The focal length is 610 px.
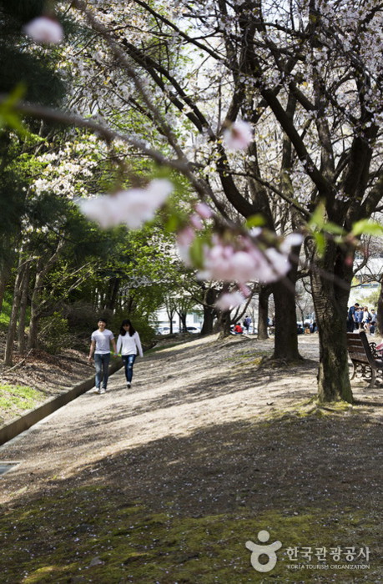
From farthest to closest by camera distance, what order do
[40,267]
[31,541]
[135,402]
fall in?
[40,267]
[135,402]
[31,541]

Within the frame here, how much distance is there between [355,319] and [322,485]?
34.6m

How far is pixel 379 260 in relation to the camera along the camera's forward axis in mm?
42062

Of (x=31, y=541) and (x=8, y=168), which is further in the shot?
(x=8, y=168)

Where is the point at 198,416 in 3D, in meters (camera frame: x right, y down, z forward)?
(0.10, 1.82, 8.88)

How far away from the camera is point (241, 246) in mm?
1063

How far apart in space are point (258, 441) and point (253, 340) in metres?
16.1

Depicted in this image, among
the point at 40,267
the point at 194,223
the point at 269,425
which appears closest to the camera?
the point at 194,223

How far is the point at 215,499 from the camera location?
4.76 meters

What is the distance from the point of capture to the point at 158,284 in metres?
27.1

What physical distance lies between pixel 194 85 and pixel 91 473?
26.3 ft

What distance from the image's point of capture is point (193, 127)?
15797 mm

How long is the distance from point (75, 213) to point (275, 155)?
1081 centimetres

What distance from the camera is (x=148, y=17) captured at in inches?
463

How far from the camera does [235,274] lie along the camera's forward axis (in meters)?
1.05

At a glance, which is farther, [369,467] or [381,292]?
[381,292]

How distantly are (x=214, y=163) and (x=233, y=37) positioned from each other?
6.42 feet

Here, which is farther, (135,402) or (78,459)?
(135,402)

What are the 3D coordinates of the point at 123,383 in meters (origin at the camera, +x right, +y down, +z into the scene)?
(-1.87, 2.50, 16.66)

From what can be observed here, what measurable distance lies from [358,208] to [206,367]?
31.5 feet

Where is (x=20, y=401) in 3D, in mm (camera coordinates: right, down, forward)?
(-3241, 2079, 11555)

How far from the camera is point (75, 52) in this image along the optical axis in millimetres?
9766

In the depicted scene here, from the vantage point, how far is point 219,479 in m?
5.29
